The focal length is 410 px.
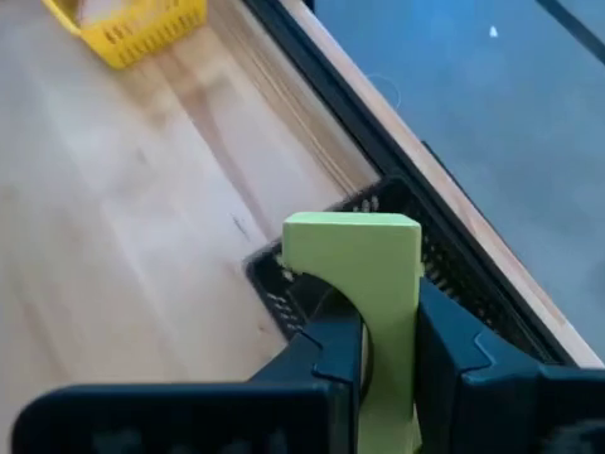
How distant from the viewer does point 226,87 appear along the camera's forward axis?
34.2cm

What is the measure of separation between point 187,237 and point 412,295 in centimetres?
23.7

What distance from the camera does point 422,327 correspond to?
76 millimetres

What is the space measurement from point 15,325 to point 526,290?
1.067 feet

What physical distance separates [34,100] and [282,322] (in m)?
0.281

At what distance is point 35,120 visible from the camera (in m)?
0.338

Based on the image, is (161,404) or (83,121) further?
(83,121)

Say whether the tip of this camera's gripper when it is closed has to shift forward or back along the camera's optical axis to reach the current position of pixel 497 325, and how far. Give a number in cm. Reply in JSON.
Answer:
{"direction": "forward", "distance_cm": 13.0}

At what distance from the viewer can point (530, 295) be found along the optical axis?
0.233 metres

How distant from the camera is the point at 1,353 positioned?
277mm

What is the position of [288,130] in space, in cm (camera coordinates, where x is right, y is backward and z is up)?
(-1.1, -32.5, 7.6)

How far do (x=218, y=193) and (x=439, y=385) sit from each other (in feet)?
0.869

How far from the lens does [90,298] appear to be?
287 millimetres

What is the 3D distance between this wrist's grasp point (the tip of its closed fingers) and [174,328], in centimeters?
20.4

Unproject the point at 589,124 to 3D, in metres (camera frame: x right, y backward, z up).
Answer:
(0.963, -1.284, 0.346)

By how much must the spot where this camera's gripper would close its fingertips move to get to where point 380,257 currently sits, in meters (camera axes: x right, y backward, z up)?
(-0.004, 0.020, 0.012)

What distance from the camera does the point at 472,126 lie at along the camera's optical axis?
1307 millimetres

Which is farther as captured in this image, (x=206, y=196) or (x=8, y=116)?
(x=8, y=116)

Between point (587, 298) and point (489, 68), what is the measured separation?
0.829m

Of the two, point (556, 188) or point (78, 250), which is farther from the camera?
point (556, 188)

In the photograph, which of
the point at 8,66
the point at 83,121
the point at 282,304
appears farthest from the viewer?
the point at 8,66

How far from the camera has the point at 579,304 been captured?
1101 millimetres

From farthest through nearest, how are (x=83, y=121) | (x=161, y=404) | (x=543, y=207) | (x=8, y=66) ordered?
1. (x=543, y=207)
2. (x=8, y=66)
3. (x=83, y=121)
4. (x=161, y=404)

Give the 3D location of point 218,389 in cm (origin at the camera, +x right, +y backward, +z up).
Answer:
(-0.7, -3.7, -1.4)

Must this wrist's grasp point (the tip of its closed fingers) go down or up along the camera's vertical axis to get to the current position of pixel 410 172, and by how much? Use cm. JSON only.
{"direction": "up", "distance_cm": 5.8}

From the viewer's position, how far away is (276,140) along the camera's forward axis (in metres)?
0.323

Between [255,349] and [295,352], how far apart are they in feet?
0.695
